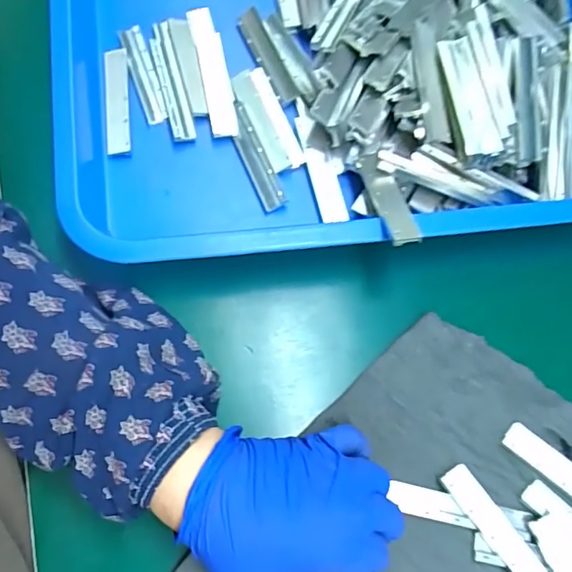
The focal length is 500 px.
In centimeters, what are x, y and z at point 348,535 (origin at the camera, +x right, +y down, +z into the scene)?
(2.9, 11.8, 22.0)

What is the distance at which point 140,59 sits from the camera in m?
0.386

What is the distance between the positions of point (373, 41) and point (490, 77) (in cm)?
7.8

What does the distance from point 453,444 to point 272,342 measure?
0.414ft

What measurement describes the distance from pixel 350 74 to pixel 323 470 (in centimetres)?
26.6

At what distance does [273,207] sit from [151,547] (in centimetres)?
23.1

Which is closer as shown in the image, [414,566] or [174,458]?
[174,458]

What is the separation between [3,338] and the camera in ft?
0.740

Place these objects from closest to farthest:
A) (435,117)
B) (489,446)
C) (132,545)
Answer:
(132,545) < (489,446) < (435,117)

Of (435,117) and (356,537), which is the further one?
(435,117)

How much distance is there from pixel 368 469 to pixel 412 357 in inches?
3.45

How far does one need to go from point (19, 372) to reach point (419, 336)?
23.5cm

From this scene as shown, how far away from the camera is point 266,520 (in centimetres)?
21.6

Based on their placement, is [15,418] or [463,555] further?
[463,555]

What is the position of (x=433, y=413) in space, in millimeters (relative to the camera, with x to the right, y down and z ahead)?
(89, 81, 309)

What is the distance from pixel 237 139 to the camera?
37.0 cm

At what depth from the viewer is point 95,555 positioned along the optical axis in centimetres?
25.2

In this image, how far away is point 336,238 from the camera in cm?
31.4

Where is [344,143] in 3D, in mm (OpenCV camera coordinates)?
(37, -90, 366)

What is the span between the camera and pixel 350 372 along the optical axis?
31.5 centimetres

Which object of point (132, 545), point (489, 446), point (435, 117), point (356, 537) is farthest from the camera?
point (435, 117)

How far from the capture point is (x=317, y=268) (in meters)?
0.327

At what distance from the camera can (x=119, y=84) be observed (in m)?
0.370
